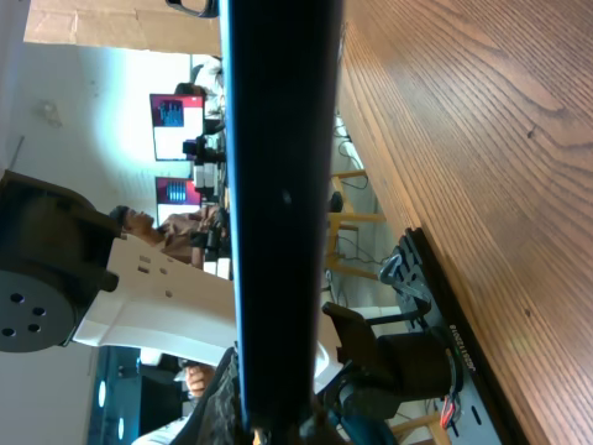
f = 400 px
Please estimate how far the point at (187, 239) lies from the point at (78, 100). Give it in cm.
approx 271.7 cm
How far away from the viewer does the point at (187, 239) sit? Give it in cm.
The camera is 196.6 cm from the point at (187, 239).
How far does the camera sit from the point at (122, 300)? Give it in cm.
Looks like 24.3 cm.
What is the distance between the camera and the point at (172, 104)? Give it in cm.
It's about 269.9 cm away.
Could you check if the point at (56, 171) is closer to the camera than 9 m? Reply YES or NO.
YES
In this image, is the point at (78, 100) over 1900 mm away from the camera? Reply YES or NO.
YES
